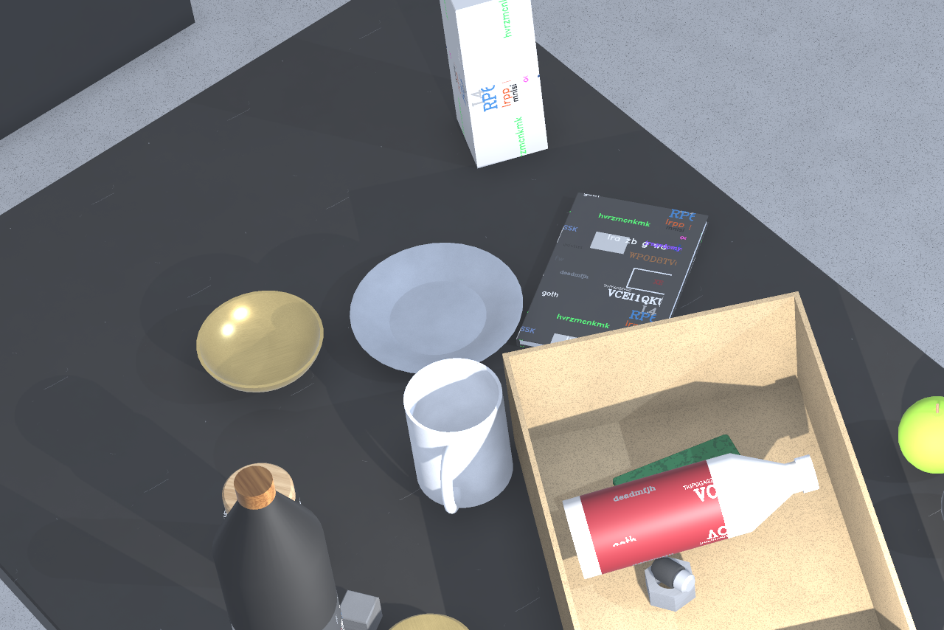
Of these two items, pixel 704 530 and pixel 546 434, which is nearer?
pixel 704 530

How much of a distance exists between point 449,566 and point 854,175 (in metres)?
1.67

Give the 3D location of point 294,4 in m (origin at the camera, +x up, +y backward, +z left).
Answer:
(0.439, -4.709, 0.251)

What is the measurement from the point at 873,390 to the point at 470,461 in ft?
1.21

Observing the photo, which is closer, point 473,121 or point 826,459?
point 826,459

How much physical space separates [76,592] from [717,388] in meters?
0.59

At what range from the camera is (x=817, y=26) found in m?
4.58

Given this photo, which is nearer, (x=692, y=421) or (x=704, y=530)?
(x=704, y=530)

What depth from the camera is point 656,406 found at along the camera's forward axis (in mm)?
2924

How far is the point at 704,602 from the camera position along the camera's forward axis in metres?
2.79

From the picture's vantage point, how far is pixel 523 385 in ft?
9.41

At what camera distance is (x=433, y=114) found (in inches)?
126.21

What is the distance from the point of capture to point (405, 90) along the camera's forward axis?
323.1cm

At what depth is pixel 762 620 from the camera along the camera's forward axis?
277.4 centimetres

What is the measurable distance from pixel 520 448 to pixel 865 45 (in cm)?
181.4

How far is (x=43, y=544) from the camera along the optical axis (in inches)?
114.42

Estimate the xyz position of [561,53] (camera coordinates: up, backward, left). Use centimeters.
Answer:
(36.1, -459.1, -12.4)
